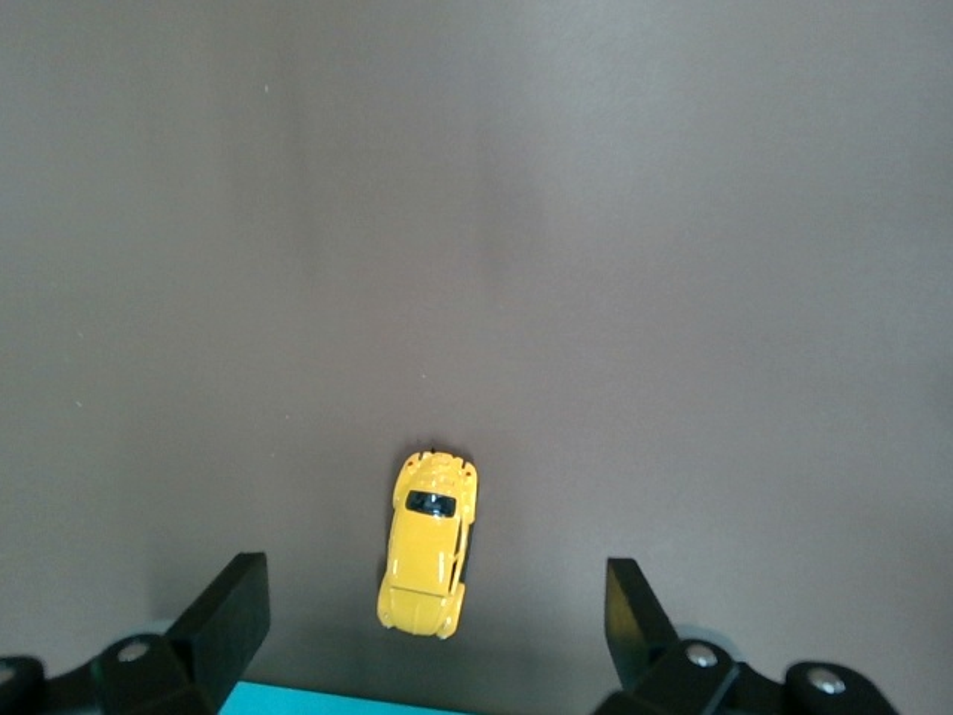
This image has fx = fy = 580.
Operator: Tell me how wide the car is. Round it.
Robot: roughly 4 cm
Operator: What depth would a depth sensor at the camera report for the car? Round it.
Robot: roughly 30 cm
